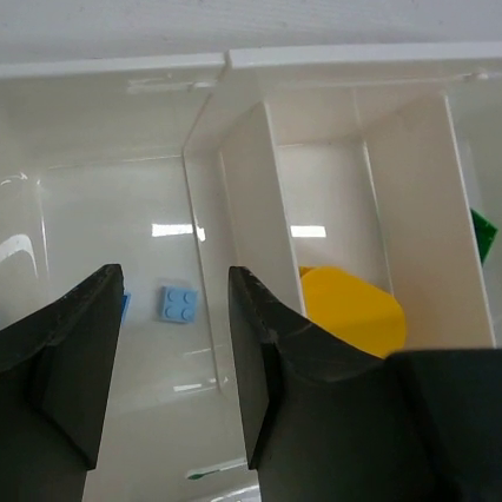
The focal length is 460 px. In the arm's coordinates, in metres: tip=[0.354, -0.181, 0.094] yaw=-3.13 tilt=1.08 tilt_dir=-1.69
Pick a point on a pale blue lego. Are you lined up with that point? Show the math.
Pale blue lego: at (179, 301)
Spot straight below the gripper: (149, 287)
Error right in the picture: about 0.013 m
Error up in the picture: about -0.006 m
Picture right, in the arm's axes = (cos(yaw), sin(yaw)) = (cos(-3.13), sin(-3.13)) = (-1.000, -0.012)
Picture up, in the arm's axes = (-sin(yaw), cos(yaw)) = (0.012, -1.000)
Move = error right * picture right + error up * picture up = 0.013 * (-1.000, -0.012) + (-0.006) * (0.012, -1.000) = (-0.013, 0.006) m
Goal = tip + move = (0.354, -0.181) + (-0.013, 0.006) = (0.341, -0.175) m
Length of the move = sqrt((-0.013)^2 + 0.006^2) = 0.014 m
Lined up (within 0.02 m)? 0.014 < 0.02, so yes
